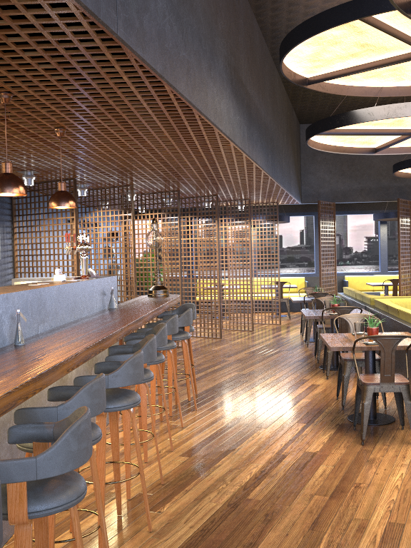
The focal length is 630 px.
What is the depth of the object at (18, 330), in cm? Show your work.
Endpoints: (19, 309), (19, 345)
True size ≈ 21.4 cm
Size in pixels = 345 - 309 = 36 px
Depth = focal length × true size / size in pixels = 630 × 21.4 / 36 = 374.5 cm
